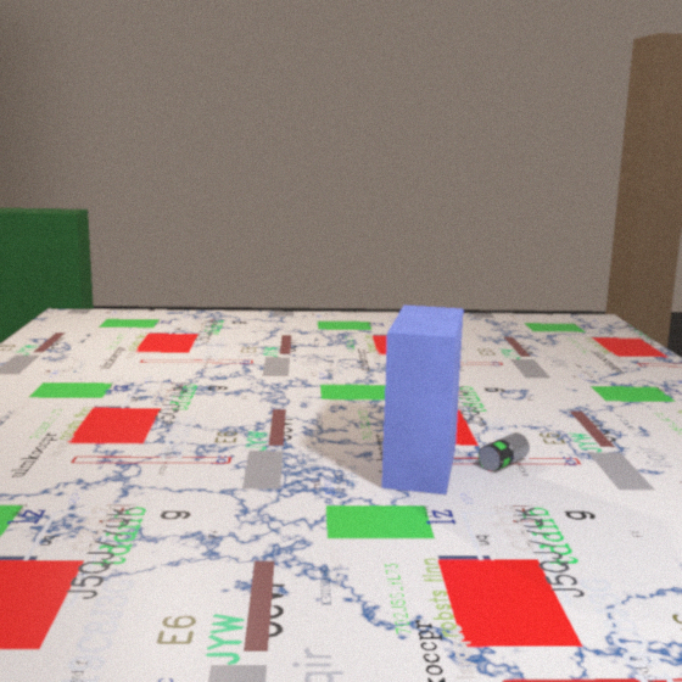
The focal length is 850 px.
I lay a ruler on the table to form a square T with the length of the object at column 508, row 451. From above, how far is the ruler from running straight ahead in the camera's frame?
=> ~46°
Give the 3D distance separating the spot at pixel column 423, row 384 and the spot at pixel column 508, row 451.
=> ~5.2 inches
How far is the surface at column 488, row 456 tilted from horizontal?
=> ~90°
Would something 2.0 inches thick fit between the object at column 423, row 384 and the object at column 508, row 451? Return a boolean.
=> false
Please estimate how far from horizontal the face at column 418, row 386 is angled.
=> ~90°
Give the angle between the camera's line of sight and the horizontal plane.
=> ~15°
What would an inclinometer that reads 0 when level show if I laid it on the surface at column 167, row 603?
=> ~0°
